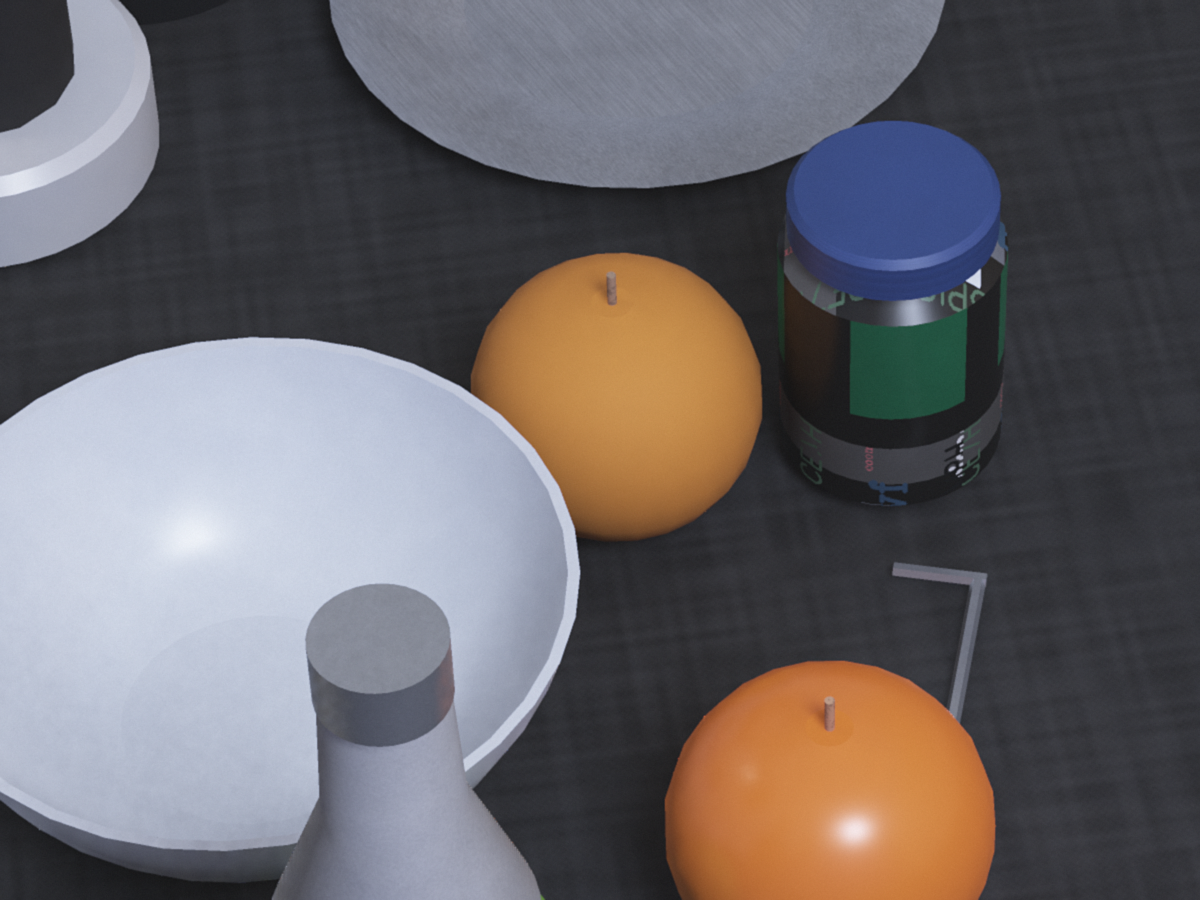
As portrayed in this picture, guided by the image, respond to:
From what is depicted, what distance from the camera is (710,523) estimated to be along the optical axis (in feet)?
4.508

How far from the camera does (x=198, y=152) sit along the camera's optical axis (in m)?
1.480

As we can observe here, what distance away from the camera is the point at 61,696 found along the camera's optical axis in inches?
52.26

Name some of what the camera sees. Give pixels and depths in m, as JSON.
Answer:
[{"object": "jar", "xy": [891, 313], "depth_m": 1.317}]

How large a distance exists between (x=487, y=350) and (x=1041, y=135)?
21.4 cm

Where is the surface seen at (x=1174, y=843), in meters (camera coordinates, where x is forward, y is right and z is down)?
(1.294, 0.147, 0.100)

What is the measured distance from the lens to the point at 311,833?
1087mm

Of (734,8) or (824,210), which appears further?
(734,8)

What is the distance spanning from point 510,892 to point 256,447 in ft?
0.939

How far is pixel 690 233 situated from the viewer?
57.09 inches

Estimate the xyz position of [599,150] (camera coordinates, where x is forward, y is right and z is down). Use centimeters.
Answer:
(145.8, 0.0, -8.6)

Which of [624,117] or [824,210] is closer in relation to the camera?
[824,210]

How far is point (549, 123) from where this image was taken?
57.83 inches

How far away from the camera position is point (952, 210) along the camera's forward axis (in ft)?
4.322

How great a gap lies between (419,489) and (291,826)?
10.2 cm

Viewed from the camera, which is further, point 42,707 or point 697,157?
point 697,157

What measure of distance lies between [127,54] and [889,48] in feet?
0.727

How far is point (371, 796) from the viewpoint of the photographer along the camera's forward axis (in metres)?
1.059
